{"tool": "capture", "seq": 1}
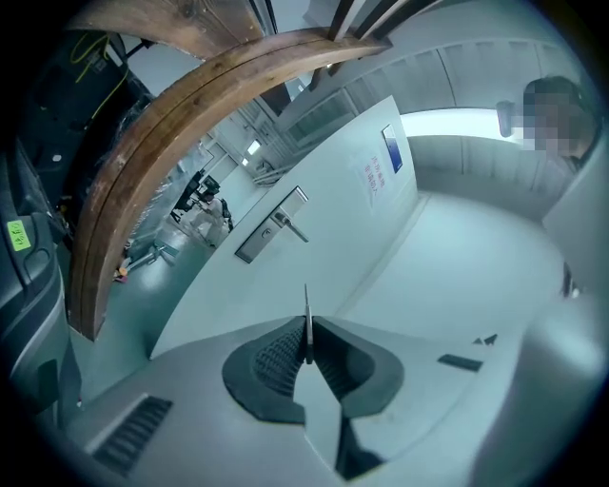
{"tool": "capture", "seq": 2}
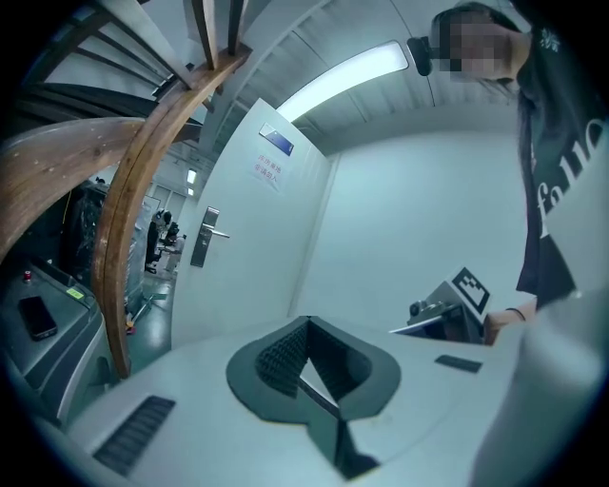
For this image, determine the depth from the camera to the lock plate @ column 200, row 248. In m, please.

Approximately 0.680 m.

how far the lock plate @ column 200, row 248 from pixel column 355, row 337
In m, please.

Approximately 0.852 m.

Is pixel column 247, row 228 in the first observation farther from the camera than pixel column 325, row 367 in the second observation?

Yes.

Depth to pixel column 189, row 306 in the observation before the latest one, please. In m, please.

Approximately 0.452 m.

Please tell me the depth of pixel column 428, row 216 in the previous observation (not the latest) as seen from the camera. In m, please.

Approximately 0.935 m.

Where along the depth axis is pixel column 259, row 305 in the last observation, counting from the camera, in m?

Approximately 0.989 m.

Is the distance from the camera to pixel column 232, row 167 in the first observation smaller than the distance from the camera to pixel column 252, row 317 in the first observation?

No.

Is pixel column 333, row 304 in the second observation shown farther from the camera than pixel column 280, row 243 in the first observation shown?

Yes.

